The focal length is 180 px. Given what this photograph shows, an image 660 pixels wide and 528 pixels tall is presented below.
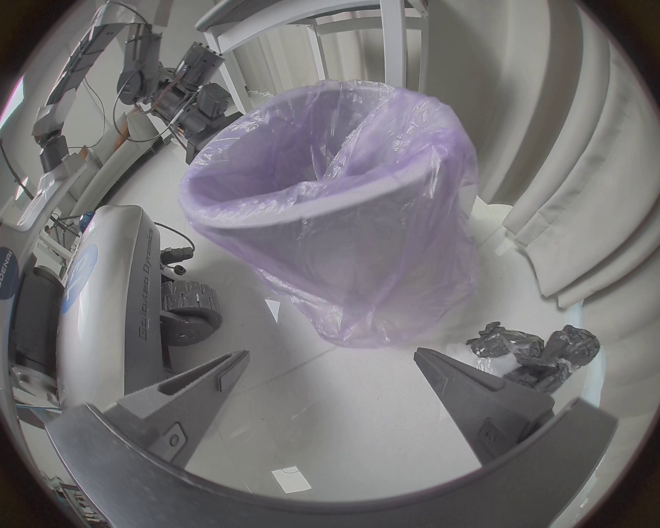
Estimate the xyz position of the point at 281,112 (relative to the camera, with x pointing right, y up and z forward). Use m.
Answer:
(-0.060, 0.187, 0.174)

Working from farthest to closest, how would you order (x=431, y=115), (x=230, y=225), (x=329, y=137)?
1. (x=329, y=137)
2. (x=431, y=115)
3. (x=230, y=225)

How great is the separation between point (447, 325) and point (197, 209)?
0.333m

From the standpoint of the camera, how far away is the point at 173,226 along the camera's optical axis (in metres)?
0.508

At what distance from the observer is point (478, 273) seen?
10.47 inches

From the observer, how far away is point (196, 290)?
242mm

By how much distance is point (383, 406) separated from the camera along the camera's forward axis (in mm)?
213

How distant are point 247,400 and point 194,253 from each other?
0.383 metres

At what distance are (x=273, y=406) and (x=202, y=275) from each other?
32.2 centimetres

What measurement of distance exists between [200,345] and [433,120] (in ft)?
1.564

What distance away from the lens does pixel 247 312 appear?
31.4 centimetres

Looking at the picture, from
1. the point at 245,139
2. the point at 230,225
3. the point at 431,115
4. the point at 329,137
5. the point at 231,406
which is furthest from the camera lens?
the point at 231,406

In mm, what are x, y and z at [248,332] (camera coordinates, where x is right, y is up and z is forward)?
(-147, -123, 296)

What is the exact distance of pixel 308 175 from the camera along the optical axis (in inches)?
8.28

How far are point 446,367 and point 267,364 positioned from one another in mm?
284

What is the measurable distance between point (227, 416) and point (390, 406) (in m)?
0.277

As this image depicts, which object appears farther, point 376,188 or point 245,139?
point 245,139

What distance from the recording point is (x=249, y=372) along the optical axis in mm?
266

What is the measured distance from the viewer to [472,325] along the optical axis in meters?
0.233

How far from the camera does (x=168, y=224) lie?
0.522m

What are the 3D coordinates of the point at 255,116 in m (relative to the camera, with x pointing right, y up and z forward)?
(-0.089, 0.178, 0.167)

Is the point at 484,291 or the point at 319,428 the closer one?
the point at 319,428

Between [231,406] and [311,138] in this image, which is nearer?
[311,138]
